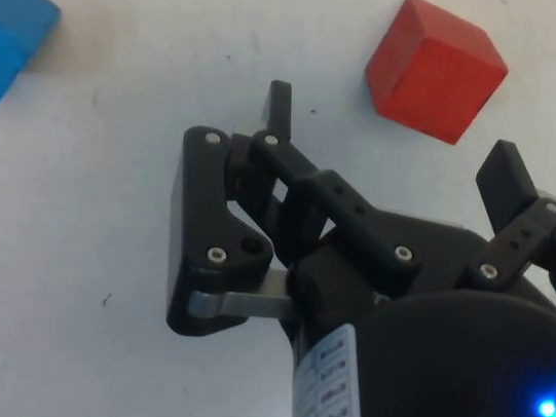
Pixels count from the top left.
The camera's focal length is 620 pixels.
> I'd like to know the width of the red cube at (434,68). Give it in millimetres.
About 67 millimetres.
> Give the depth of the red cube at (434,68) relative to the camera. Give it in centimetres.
About 30.3 centimetres.
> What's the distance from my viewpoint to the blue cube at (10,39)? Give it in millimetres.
About 285 millimetres.
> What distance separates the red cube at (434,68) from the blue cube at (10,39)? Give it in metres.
About 0.196 metres.
